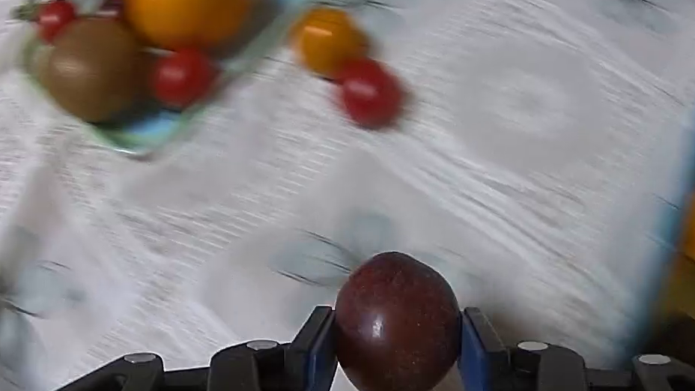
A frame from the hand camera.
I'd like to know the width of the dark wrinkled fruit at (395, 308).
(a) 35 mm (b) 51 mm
(a)
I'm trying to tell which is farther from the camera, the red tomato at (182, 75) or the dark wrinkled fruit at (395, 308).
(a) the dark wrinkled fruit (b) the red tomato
(b)
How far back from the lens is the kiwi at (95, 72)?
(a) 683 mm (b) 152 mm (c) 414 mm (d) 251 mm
(d)
